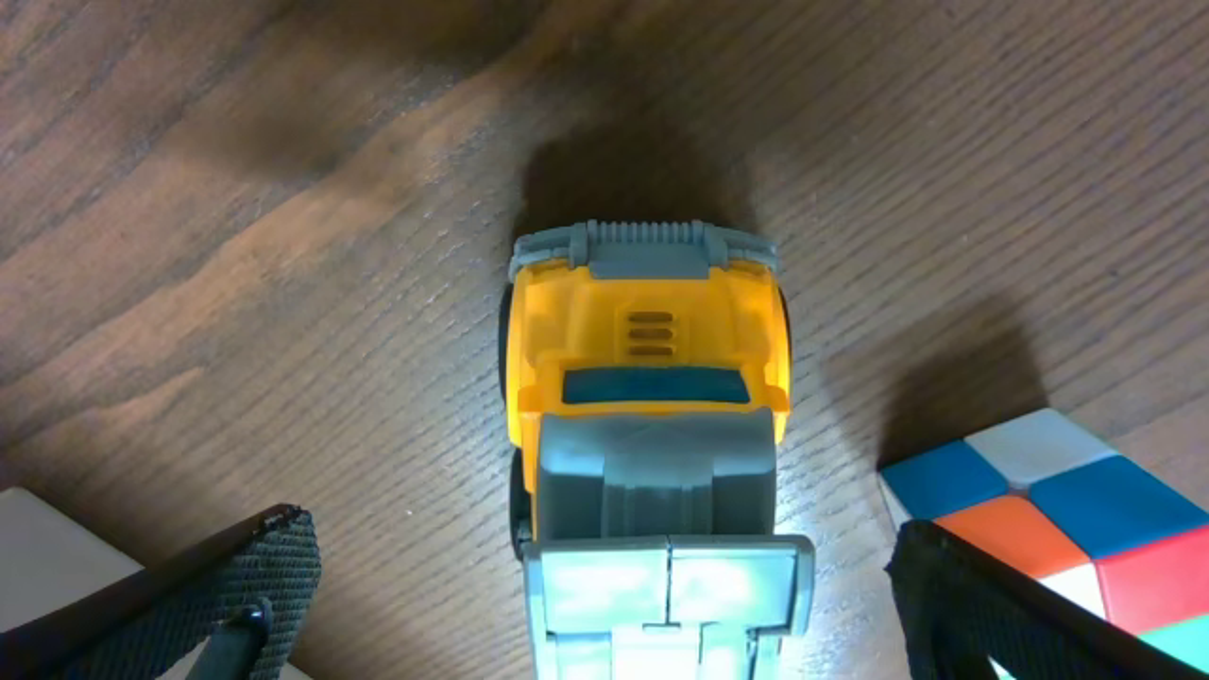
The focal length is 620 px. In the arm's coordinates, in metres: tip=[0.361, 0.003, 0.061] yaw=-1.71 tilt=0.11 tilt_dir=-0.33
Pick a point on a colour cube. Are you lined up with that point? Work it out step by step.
Colour cube: at (1058, 510)
Where the gripper would land: (597, 562)
Offset right in the image ≈ 0.104 m
Offset up in the image ≈ -0.018 m, after correcting for the viewing angle (in raw pixels, the point is above the landing spot)
Image right, in the arm's axes = (cos(yaw), sin(yaw)) = (cos(-1.71), sin(-1.71)) = (-0.139, -0.990)
Image up, in the arm's axes = (-sin(yaw), cos(yaw)) = (0.990, -0.139)
Move = offset right × image right + offset up × image up = 0.104 × (-0.139, -0.990) + (-0.018) × (0.990, -0.139) = (-0.032, -0.100) m
New position = tip + move = (0.361, 0.003) + (-0.032, -0.100) = (0.329, -0.097) m
Distance to move = √((-0.032)² + (-0.100)²) = 0.105 m
Lined up (within 0.02 m)? 0.105 ≥ 0.02, so no
